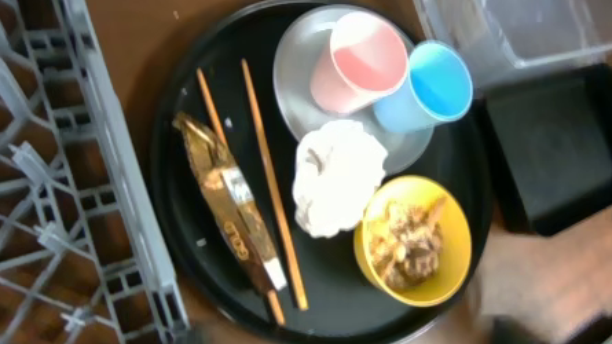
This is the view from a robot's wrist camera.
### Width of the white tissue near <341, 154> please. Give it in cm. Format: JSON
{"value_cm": 7.6}

